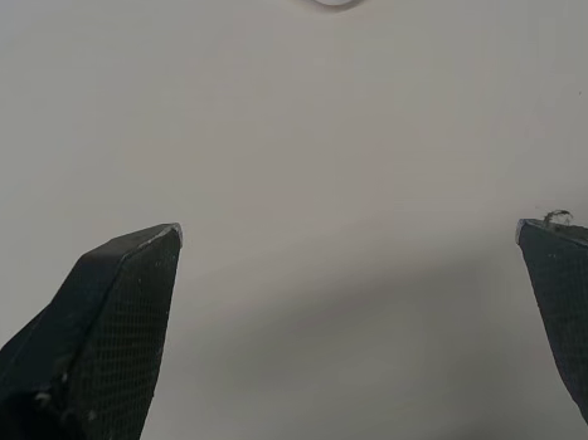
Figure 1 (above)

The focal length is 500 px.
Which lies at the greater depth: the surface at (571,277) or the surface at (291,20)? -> the surface at (291,20)
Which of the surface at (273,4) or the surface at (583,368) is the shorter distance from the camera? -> the surface at (583,368)
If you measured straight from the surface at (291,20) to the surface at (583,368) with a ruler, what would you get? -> 15.9 centimetres
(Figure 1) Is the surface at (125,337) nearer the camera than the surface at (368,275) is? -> yes
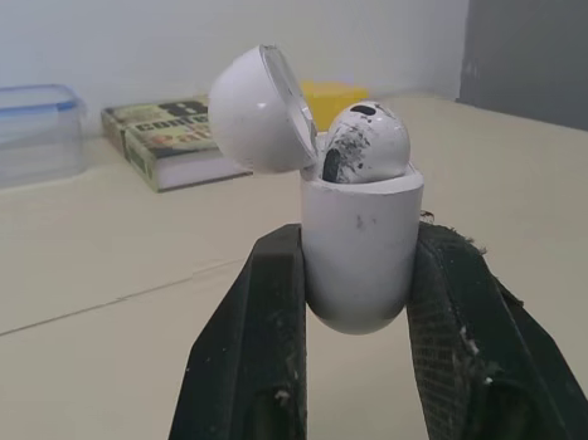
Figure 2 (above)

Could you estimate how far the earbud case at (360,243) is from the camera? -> 7.7 centimetres
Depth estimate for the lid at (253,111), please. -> 7.1 centimetres
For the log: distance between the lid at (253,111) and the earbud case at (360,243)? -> 2.6 centimetres
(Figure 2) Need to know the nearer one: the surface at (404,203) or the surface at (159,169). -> the surface at (404,203)
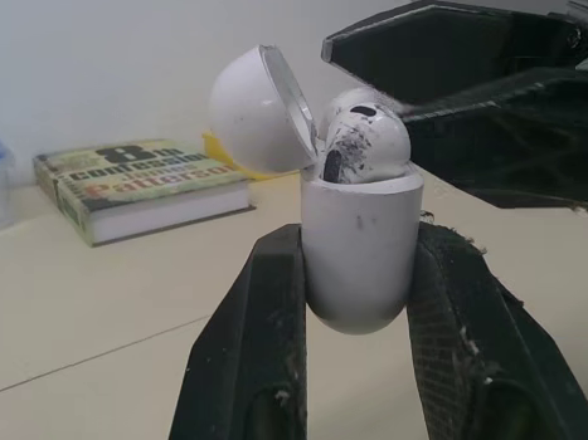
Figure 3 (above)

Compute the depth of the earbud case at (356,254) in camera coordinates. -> 7.7 centimetres
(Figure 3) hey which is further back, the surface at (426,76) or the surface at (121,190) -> the surface at (121,190)
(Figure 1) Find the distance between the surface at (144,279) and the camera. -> 8.0 centimetres
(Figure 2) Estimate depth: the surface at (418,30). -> 81.1 centimetres
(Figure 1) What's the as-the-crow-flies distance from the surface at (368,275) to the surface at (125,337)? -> 7.5 centimetres
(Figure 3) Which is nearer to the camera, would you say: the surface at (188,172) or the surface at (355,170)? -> the surface at (355,170)
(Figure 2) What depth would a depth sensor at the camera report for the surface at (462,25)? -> 84.8 centimetres
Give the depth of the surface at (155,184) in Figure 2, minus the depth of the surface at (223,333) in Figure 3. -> 37.2 centimetres
